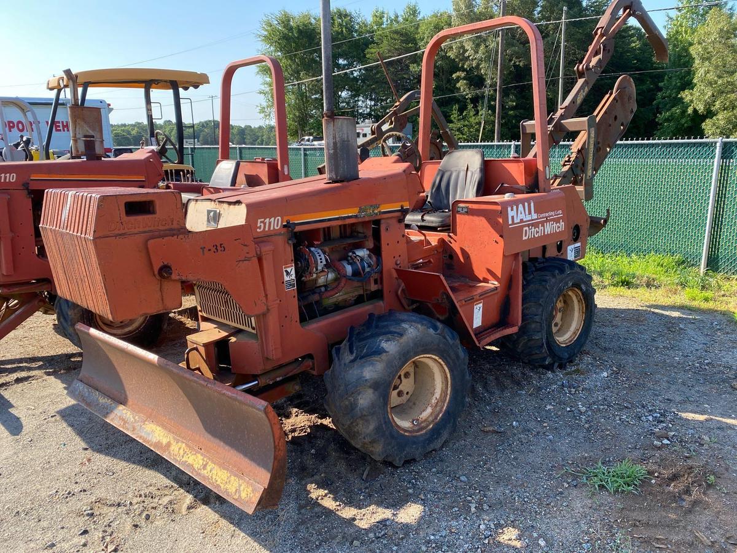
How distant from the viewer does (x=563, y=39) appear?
80.4 ft

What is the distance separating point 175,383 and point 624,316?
5037 mm

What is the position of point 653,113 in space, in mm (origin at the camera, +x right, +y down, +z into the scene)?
(16750, -9574, 32969)

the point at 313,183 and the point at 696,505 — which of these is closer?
the point at 696,505

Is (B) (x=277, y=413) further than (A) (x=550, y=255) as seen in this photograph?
No

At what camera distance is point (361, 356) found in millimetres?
3184

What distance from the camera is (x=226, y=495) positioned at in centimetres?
277

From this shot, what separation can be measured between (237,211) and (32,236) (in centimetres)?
327

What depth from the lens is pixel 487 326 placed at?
432 centimetres

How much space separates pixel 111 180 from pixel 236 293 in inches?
144

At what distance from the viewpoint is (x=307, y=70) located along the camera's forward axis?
131 ft

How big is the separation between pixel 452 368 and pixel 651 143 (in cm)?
669

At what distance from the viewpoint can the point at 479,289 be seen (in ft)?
13.8

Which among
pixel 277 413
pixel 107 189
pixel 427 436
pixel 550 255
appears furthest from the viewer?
pixel 550 255

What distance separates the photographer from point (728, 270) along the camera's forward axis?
7.74 m

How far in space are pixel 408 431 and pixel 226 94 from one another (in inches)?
127

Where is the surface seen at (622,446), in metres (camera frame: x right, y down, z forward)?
(1.65, 1.10, 3.64)

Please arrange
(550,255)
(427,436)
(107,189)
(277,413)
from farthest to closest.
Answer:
(550,255) → (277,413) → (427,436) → (107,189)

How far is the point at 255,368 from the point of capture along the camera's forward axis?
336cm

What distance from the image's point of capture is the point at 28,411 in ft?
14.6

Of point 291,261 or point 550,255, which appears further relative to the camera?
point 550,255

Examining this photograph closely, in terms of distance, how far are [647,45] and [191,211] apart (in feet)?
128

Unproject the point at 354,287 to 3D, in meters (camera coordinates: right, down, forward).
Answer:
(-0.09, 0.08, 3.84)
